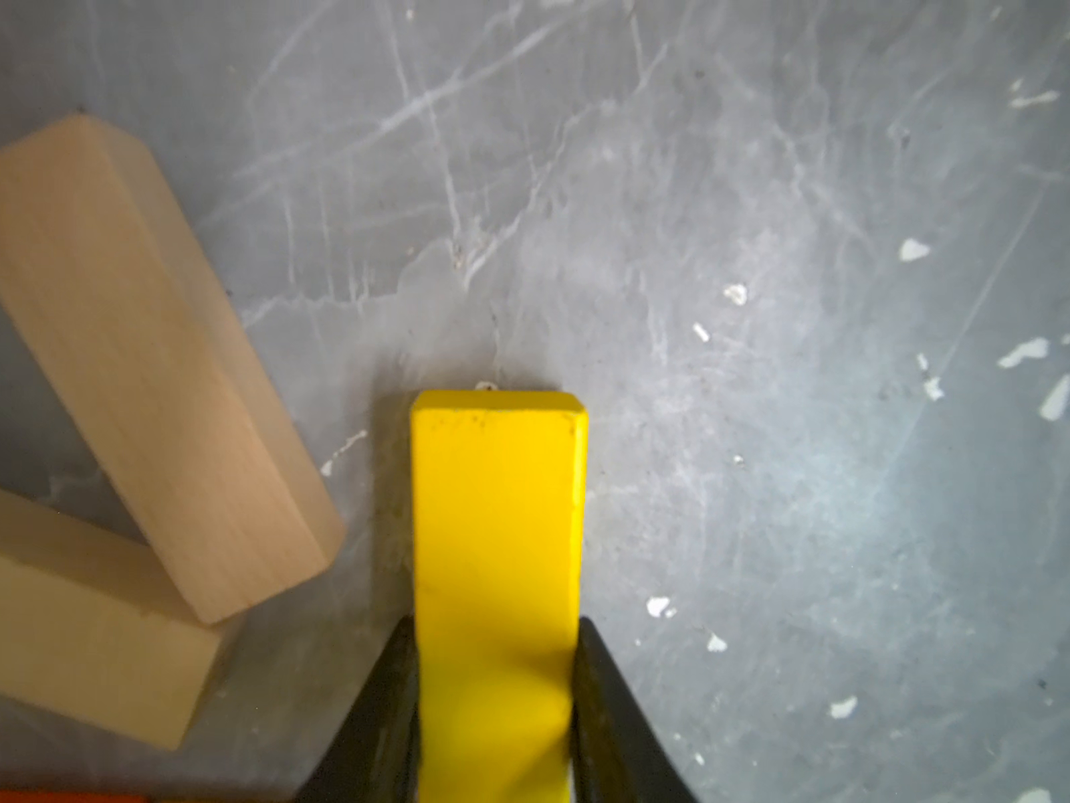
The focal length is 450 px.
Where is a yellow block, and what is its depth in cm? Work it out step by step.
Pixel: (497, 447)
Opposite edges: (415, 596), (578, 596)
Size in the image = 578 − 415 = 163 px
Real size ≈ 2.9 cm
Distance from the camera = focal length × real size / size in the image = 450 × 2.9 / 163 = 8.0 cm
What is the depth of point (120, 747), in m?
0.097
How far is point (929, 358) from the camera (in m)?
0.094
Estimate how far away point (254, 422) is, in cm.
7.4
